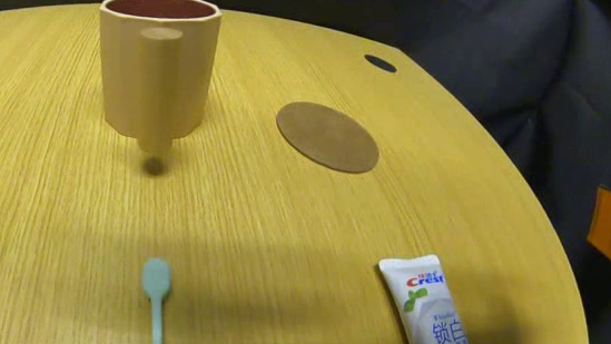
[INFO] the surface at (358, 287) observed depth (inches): 7.8
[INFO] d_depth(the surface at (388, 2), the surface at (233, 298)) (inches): 17.6
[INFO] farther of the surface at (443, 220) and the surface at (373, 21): surface at (373, 21)
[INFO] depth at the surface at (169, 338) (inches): 5.2
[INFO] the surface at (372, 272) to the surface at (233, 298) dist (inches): 3.6
